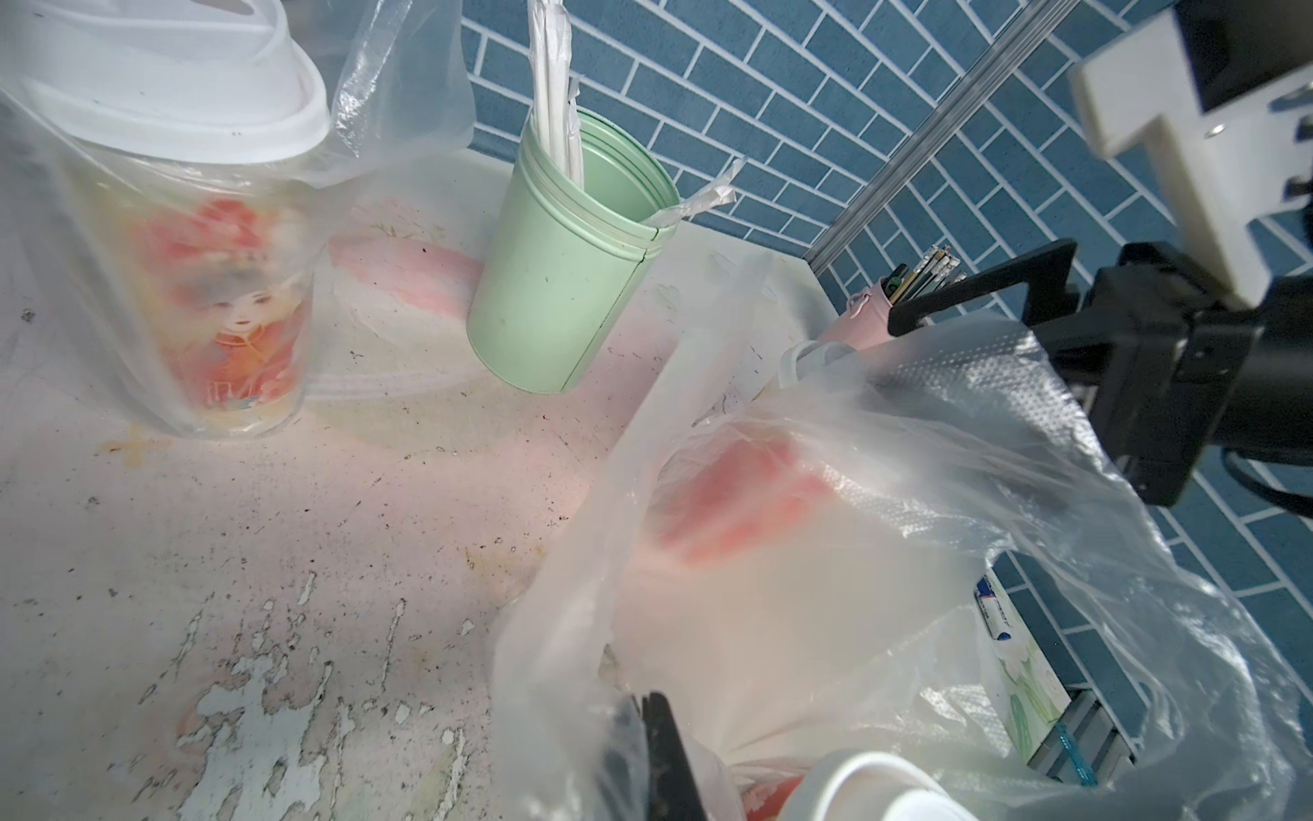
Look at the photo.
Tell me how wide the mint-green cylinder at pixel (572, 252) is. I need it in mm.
99 millimeters, roughly.
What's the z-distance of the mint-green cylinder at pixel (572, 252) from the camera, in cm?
Maybe 28.2 centimeters.
